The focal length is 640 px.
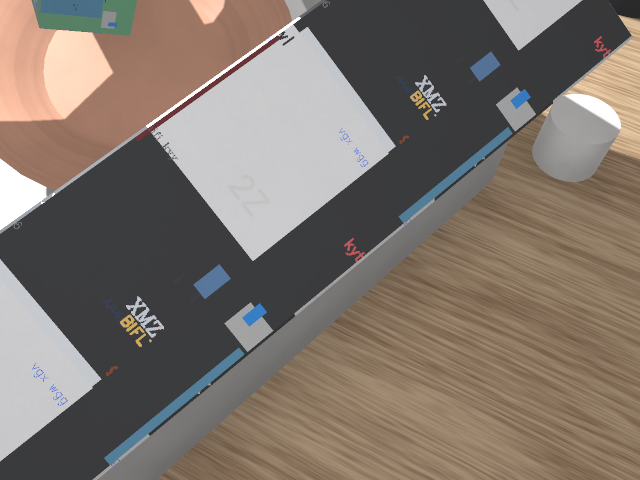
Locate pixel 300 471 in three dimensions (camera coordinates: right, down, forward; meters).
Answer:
(-0.009, 0.106, 0.293)

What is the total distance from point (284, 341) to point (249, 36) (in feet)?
0.619

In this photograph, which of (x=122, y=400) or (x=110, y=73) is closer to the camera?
(x=122, y=400)

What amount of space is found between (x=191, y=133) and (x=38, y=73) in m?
0.269

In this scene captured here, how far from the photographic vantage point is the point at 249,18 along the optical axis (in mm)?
383

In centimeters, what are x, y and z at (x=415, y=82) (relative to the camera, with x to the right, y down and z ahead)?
(2.4, -3.9, 15.9)

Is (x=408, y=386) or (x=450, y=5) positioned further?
(x=408, y=386)

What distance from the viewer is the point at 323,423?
30.6 cm

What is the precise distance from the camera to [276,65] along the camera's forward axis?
0.151 meters

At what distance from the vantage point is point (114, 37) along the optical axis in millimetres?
382

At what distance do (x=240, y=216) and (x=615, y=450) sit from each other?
0.248 metres

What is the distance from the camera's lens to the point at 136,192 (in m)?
0.144

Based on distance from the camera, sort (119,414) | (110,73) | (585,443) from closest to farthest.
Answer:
(119,414) → (585,443) → (110,73)

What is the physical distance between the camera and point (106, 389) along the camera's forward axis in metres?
0.141

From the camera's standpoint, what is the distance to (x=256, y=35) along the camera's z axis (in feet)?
1.244

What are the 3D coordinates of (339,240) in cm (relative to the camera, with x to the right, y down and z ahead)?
(0.5, 0.0, 15.4)

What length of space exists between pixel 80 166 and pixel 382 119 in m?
0.236

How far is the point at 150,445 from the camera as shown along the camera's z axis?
25.7cm

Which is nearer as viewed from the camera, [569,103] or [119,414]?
[119,414]

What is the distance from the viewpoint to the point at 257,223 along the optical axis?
14.9cm

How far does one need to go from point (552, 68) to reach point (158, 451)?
21.0cm

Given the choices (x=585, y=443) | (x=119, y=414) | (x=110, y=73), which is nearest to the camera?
(x=119, y=414)

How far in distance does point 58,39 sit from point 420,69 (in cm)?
29.4
